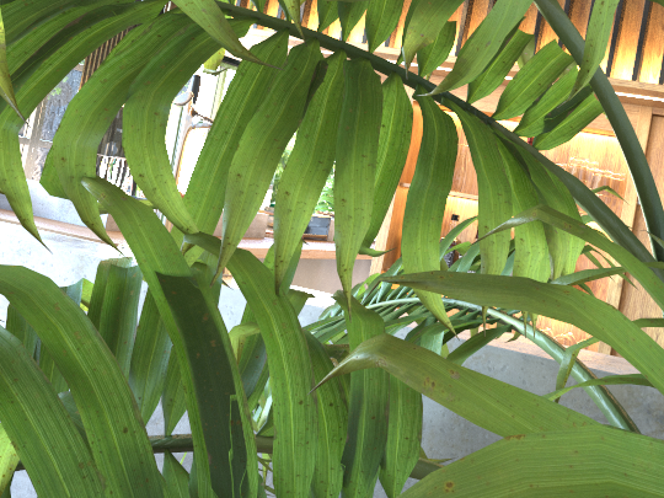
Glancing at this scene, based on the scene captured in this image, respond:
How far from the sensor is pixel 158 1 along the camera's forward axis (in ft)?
3.66

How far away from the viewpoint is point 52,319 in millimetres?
847

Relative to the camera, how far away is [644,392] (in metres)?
2.36

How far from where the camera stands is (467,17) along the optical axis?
13.7 ft

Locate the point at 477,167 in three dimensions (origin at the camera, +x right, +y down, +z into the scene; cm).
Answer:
(14, -8, 101)

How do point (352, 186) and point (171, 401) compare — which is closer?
point (352, 186)

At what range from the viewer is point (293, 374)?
2.98 ft

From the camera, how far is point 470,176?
4.81m

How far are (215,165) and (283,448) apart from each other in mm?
297

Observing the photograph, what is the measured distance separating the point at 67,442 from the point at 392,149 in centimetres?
43

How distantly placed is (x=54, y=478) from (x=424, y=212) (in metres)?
0.40

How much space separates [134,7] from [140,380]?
41 centimetres

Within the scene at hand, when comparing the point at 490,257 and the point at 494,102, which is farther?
the point at 494,102

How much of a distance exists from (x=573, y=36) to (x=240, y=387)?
1.46ft

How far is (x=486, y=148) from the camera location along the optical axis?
105cm

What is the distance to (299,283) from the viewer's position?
7.55 m

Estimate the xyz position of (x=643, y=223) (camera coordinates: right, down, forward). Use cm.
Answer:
(127, -10, 435)

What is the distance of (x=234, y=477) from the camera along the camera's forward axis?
851 mm

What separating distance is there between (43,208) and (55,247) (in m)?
2.81

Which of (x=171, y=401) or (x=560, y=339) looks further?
(x=560, y=339)

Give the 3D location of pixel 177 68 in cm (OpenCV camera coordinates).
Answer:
(-14, -16, 99)

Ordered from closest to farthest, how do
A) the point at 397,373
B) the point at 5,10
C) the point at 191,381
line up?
the point at 397,373, the point at 191,381, the point at 5,10

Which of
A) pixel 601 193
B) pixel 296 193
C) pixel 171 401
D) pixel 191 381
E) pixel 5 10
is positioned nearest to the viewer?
pixel 191 381
